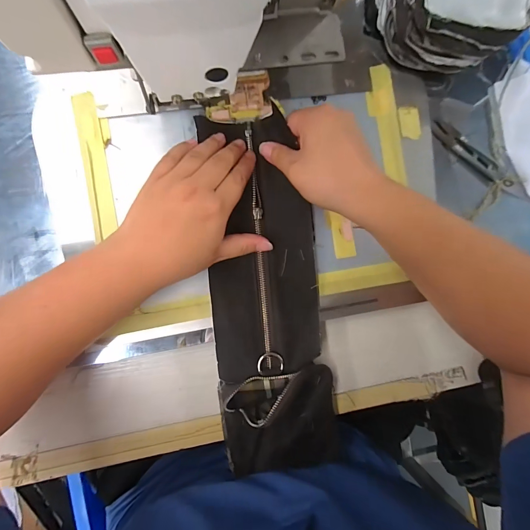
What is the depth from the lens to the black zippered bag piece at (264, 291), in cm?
34.0
